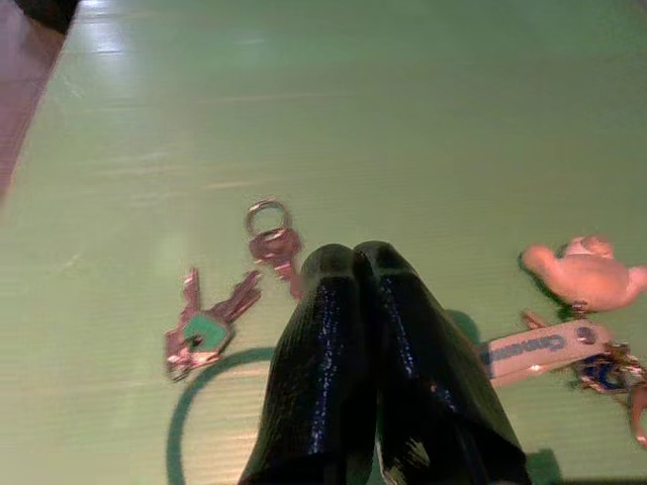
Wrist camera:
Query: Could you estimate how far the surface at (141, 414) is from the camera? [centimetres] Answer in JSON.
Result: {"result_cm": 16.8}
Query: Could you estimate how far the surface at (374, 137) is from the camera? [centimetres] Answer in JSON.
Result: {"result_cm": 24.9}
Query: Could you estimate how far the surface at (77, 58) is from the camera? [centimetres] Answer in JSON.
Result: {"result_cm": 29.5}
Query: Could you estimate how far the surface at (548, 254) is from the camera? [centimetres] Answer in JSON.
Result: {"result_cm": 18.5}
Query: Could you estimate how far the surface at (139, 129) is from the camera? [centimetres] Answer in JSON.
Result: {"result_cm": 25.6}
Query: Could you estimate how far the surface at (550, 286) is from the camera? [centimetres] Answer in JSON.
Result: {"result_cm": 17.8}
